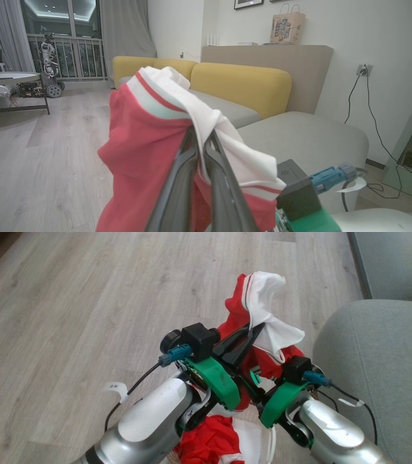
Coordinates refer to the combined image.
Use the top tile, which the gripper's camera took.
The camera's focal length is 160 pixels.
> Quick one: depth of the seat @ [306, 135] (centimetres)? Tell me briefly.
About 81.1 cm.
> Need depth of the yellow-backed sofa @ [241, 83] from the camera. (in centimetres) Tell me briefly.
Maybe 143.1 cm.
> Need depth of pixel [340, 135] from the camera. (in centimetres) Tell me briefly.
About 85.0 cm.
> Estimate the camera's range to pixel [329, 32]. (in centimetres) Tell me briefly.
Close to 129.4 cm.
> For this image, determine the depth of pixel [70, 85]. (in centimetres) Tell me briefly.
Approximately 292.1 cm.
